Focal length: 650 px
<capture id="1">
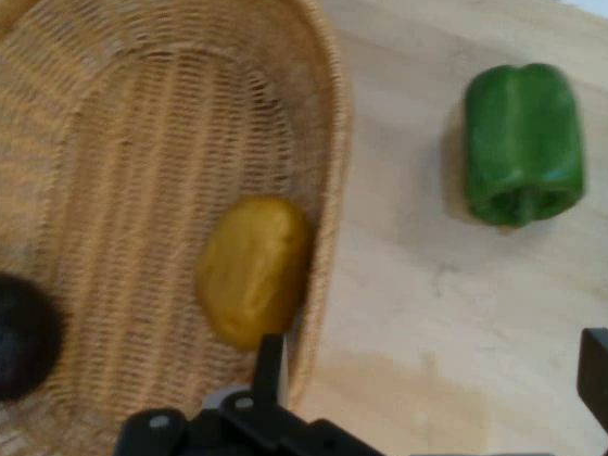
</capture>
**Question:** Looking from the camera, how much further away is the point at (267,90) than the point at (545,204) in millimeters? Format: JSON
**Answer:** {"answer_mm": 65}

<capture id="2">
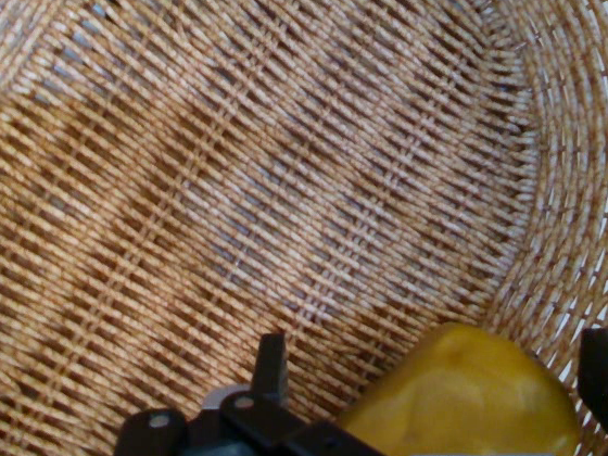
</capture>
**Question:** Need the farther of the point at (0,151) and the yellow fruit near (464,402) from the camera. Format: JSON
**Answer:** {"answer": "point at (0,151)"}

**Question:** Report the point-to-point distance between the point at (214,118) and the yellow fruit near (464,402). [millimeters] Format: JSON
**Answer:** {"answer_mm": 118}

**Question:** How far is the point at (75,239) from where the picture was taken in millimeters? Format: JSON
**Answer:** {"answer_mm": 210}

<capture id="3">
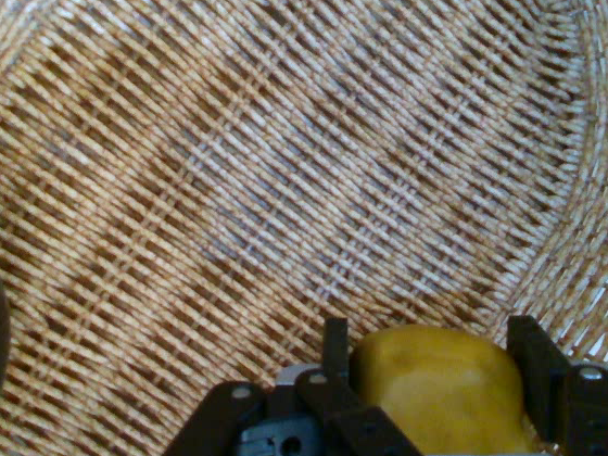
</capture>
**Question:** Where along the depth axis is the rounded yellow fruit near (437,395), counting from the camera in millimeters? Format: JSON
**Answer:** {"answer_mm": 157}

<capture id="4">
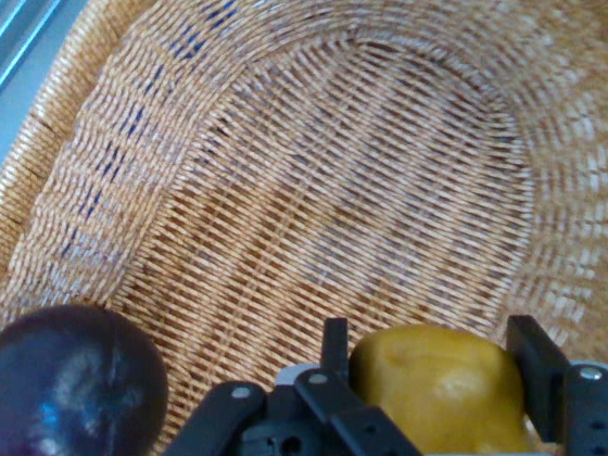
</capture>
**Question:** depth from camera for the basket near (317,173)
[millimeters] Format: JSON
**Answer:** {"answer_mm": 325}

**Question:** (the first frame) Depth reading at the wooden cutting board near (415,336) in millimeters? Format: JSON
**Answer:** {"answer_mm": 395}

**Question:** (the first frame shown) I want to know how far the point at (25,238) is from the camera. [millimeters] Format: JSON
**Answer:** {"answer_mm": 447}

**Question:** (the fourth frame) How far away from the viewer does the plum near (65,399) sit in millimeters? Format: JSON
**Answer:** {"answer_mm": 254}

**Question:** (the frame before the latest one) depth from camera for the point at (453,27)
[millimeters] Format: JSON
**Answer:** {"answer_mm": 222}

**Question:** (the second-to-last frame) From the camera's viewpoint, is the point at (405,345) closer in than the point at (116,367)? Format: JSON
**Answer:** {"answer": true}

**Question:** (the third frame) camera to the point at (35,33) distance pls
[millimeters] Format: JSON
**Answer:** {"answer_mm": 199}

